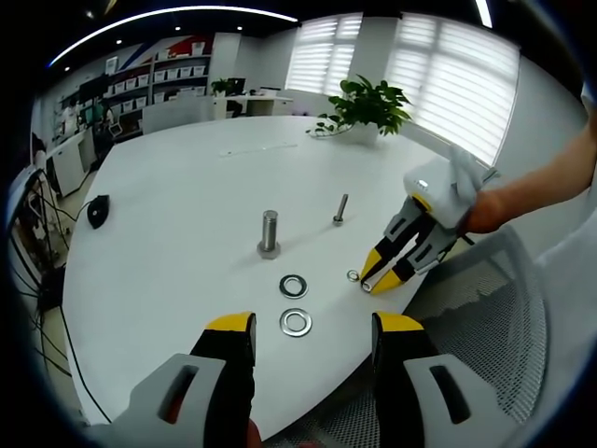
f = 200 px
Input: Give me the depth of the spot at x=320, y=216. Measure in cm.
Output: About 36.8 cm.
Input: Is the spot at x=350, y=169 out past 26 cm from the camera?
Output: Yes.
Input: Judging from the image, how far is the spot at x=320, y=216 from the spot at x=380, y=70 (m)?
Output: About 2.970 m.
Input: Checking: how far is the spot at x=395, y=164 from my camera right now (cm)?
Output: About 75.0 cm.
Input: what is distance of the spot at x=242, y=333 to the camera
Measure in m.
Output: About 0.082 m.
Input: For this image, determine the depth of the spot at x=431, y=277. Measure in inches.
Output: About 11.8 in.
